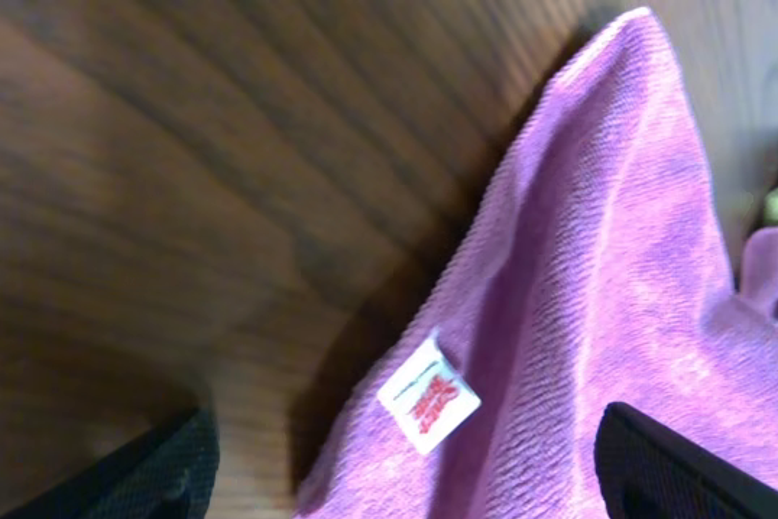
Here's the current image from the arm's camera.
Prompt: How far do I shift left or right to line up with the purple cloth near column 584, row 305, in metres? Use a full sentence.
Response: For the fingers to line up with the purple cloth near column 584, row 305, the hand should shift 0.06 m to the right.

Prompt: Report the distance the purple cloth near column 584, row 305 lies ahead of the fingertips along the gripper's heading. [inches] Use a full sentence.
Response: The approach-axis offset between the TCP and the purple cloth near column 584, row 305 is 2 in.

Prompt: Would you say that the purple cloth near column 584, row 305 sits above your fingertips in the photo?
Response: Yes.

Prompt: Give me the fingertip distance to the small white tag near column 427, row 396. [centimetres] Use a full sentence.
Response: The separation between the fingertips and the small white tag near column 427, row 396 measures 4 cm.

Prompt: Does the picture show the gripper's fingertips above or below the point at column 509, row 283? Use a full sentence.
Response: The gripper's fingertips appear below the point at column 509, row 283 in the picture.

